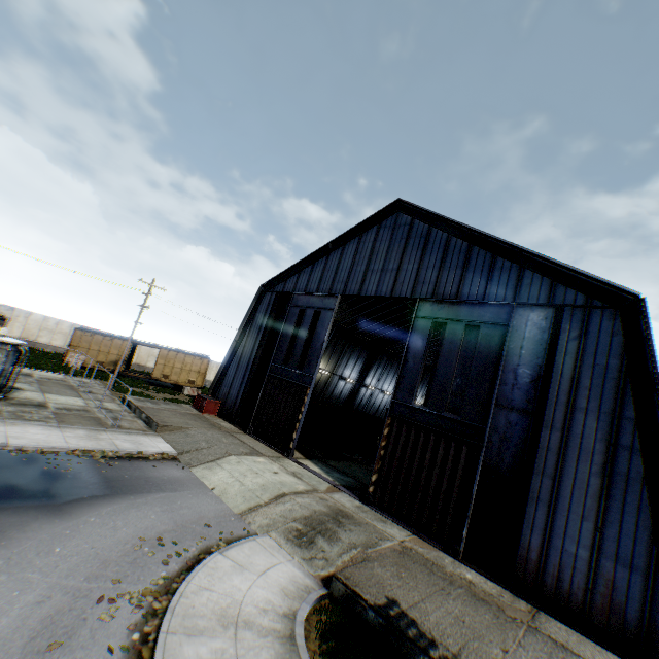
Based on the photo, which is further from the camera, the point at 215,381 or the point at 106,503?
the point at 215,381

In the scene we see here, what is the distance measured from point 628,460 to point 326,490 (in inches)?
460

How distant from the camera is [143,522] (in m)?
10.1

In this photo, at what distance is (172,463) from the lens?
50.3 feet

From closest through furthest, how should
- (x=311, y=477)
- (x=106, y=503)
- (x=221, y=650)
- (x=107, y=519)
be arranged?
(x=221, y=650) < (x=107, y=519) < (x=106, y=503) < (x=311, y=477)

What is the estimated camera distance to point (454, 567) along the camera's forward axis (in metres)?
11.8

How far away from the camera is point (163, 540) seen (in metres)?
9.50

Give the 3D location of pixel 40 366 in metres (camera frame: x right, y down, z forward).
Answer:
(-23.43, 2.97, 26.73)

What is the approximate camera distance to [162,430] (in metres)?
18.7

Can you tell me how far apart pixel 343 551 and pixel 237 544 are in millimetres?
3453

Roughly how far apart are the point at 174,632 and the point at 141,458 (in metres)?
10.1

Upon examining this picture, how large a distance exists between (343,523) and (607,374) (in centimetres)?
1104

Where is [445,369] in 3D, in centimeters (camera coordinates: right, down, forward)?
(538, 184, 1530)

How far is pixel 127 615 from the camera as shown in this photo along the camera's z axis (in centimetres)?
671

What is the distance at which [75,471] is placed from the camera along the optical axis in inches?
470

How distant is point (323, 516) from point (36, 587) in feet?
28.2

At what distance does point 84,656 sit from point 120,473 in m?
8.18

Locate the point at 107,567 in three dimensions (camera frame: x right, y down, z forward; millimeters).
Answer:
(-5266, 5658, 7820)

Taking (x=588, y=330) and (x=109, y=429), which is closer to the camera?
(x=588, y=330)

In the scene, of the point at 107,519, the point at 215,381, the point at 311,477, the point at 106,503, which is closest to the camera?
the point at 107,519

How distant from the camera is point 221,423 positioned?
23.5 meters

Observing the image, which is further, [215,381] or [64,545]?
[215,381]

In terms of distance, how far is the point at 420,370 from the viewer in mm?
16062
